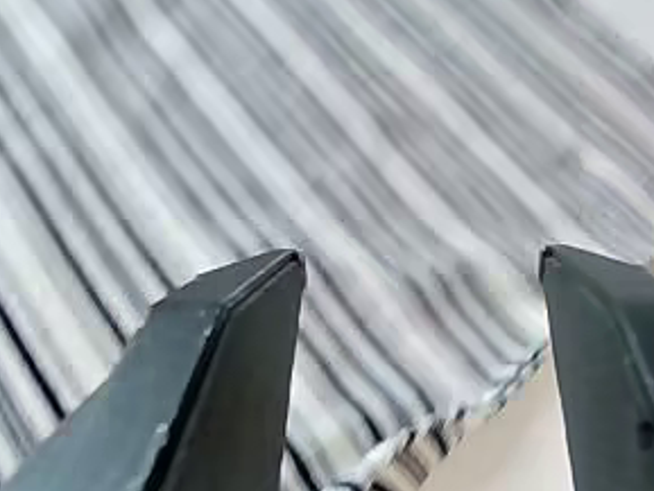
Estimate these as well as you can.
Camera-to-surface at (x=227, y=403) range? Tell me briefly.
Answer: About 72 mm from the camera.
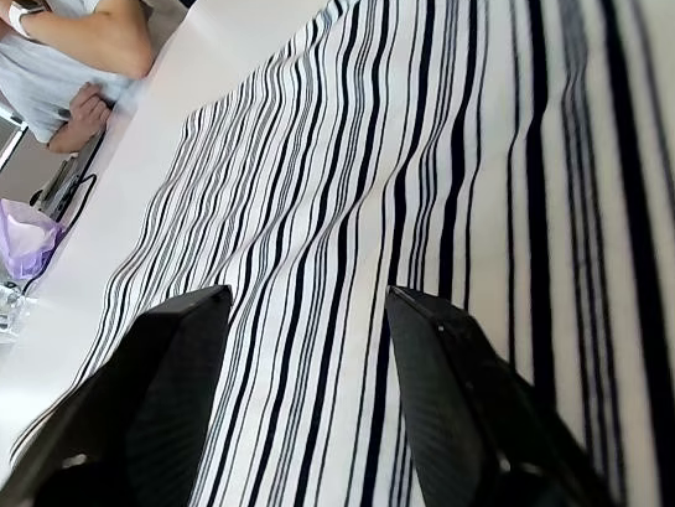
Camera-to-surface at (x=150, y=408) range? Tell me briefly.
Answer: About 56 mm from the camera.
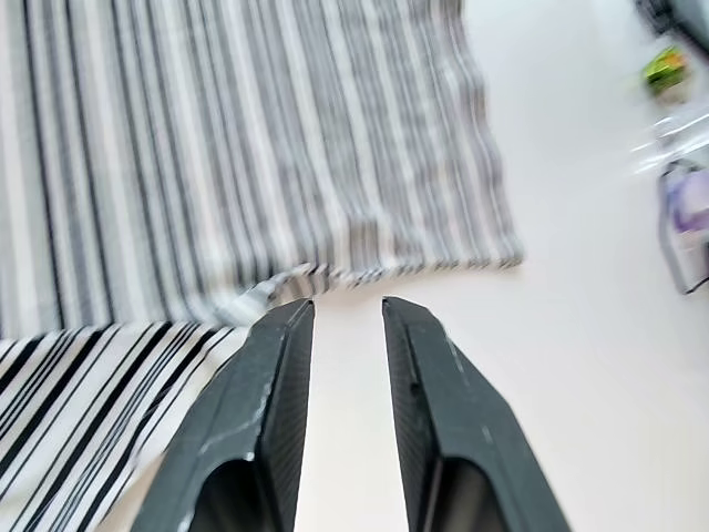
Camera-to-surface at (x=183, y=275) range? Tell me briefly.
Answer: About 166 mm from the camera.
